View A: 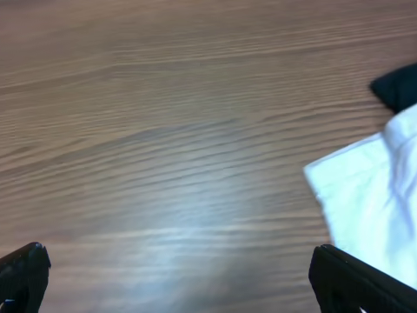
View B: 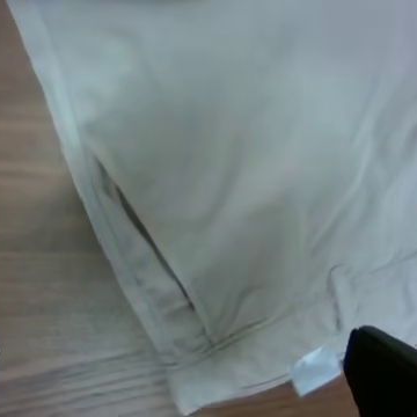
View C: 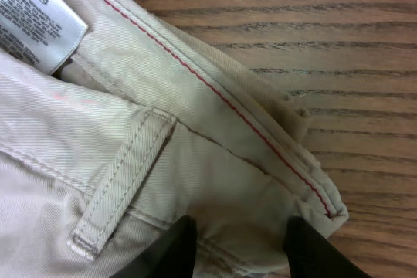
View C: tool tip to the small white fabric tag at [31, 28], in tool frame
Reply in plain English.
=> 9.6 cm left, 7.0 cm up and 5.1 cm forward, relative to the hand.
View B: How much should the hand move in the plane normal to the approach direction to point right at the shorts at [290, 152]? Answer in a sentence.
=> You'd go 7.6 cm right and 0.2 cm up.
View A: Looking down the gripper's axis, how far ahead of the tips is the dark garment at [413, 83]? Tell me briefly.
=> 24.9 cm forward.
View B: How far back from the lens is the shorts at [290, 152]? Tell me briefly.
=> Somewhere near 24.3 cm.
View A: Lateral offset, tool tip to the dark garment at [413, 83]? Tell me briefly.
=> Should be 26.1 cm right.
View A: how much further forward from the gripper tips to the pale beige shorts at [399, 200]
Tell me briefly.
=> 17.3 cm more.
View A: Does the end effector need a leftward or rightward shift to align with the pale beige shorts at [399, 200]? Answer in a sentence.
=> It's right for the pale beige shorts at [399, 200].
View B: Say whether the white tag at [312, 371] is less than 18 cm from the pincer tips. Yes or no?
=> No.
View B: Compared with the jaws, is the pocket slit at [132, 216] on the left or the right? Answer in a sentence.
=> For the pocket slit at [132, 216], it's left.
